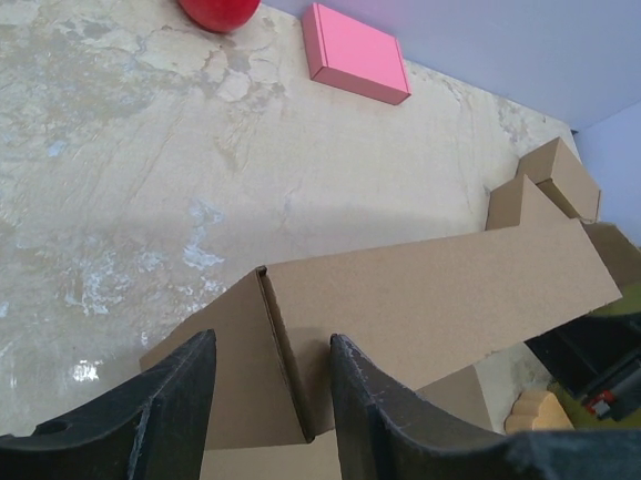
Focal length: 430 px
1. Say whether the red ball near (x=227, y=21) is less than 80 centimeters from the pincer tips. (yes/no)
Yes
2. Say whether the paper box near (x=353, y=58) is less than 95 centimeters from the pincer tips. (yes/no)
Yes
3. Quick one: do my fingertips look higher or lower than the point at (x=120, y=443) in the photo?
Higher
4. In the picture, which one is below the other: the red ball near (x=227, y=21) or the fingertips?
The fingertips
